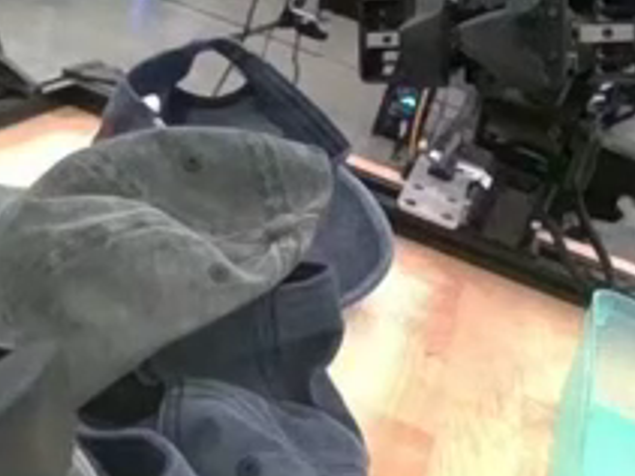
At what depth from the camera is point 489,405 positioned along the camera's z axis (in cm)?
55.6

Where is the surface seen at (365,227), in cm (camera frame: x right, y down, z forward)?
(2.5, -0.6, 52.0)

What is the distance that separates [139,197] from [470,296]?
31.9 cm

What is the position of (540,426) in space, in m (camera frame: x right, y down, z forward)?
(0.124, 0.105, 0.554)

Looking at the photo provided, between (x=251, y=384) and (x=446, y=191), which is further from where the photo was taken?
(x=446, y=191)

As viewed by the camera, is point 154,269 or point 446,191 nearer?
point 154,269

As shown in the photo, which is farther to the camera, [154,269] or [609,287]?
[609,287]

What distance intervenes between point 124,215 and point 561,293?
45.4 cm

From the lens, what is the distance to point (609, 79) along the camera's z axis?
580 mm

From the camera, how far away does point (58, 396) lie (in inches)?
4.01

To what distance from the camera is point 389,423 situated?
50.1cm

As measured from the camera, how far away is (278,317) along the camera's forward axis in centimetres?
43.8

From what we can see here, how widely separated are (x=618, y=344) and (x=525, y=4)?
21.3 cm

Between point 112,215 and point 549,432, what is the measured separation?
0.280m

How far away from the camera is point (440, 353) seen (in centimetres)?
59.9

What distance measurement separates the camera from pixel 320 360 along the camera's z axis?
0.458 meters

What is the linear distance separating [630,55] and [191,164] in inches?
10.52

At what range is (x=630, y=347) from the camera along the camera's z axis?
1.967ft

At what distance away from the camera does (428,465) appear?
47.6cm

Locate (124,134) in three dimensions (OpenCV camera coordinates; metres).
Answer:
(-0.097, -0.052, 0.486)

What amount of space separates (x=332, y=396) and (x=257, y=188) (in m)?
0.105
